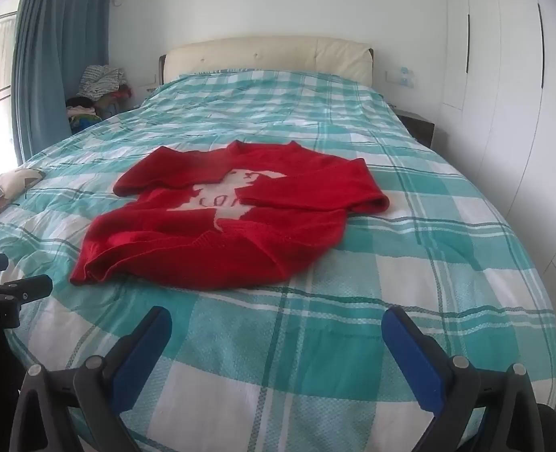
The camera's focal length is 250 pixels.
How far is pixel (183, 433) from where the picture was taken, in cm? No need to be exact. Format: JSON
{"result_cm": 13}
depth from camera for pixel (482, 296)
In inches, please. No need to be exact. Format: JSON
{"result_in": 8}
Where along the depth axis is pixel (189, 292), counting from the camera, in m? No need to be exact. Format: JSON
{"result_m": 0.23}
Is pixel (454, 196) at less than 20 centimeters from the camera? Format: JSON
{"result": false}
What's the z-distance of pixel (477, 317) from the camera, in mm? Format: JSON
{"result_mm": 196}
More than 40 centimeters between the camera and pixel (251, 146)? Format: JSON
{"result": true}
